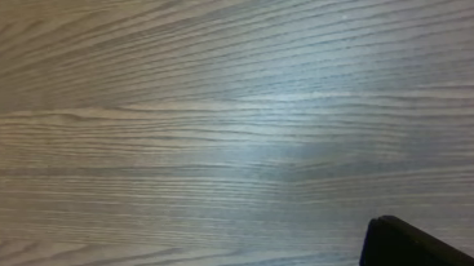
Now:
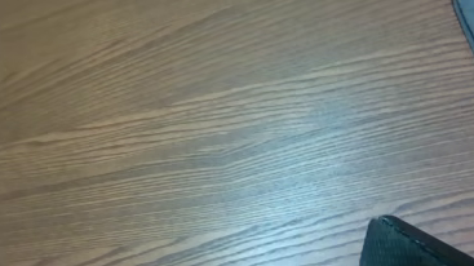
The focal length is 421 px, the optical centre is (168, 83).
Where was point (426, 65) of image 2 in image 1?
out of view
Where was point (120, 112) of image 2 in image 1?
[174, 97]
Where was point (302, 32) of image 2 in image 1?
[412, 34]
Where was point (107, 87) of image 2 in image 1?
[158, 61]
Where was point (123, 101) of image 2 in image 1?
[178, 83]
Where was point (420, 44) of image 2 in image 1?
out of view
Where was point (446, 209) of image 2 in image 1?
out of view
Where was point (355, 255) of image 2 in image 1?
out of view
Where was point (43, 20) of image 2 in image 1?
out of view
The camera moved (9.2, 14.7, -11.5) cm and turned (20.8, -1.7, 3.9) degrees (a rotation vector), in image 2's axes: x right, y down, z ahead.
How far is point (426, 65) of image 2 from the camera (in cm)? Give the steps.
Same point in image 1: out of view, so can't triangulate
Depth by eye ≈ 45.1 cm
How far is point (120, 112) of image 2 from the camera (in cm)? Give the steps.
Same point in image 1: (174, 97)
Lens distortion: small
Without the rotation = (174, 97) rotated by (-20.8, 1.7, -3.9) degrees = (194, 258)
Parallax in y = 258 - 112 = 146 px
Pixels from centre = 258 - 83 = 175 px
Depth = (focal length * move down - pixels from centre * move ahead) / parallax = (421 * 14.7 - 175 * (-11.5)) / 146 = (6188.7 - (-2012.5)) / 146 = 8201.2 / 146 = 56.2 cm
